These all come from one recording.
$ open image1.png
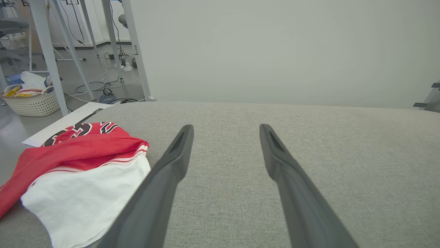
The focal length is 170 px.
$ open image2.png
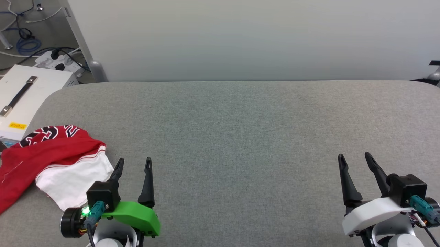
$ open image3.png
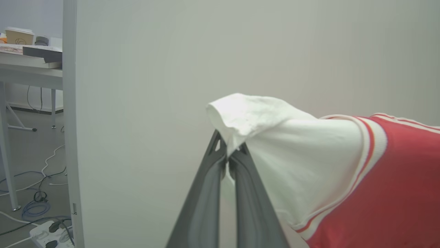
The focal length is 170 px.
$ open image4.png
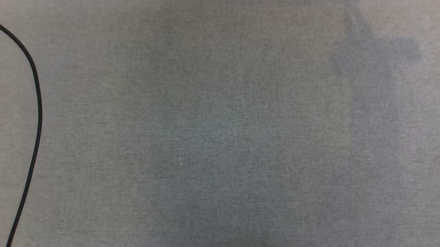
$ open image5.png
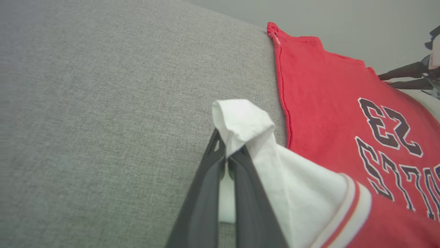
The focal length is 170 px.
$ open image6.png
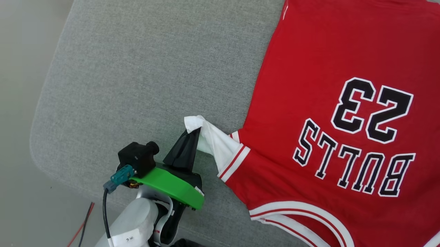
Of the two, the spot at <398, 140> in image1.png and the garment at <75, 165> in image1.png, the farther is the spot at <398, 140> in image1.png.
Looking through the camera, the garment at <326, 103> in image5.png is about 20.5 cm away.
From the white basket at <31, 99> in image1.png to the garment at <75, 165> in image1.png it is 119.6 cm.
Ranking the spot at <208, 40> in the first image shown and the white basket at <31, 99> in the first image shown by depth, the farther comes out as the white basket at <31, 99> in the first image shown.
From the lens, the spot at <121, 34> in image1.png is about 231.0 cm away.
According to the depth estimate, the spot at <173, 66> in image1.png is 65.3 cm from the camera.
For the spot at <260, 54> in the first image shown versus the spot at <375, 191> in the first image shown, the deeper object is the spot at <260, 54> in the first image shown.
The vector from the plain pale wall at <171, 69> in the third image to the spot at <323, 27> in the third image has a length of 31.1 cm.
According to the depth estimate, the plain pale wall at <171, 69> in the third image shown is 34.2 cm from the camera.
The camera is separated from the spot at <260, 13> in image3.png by 31.4 cm.
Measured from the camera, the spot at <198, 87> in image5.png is 16.8 cm away.
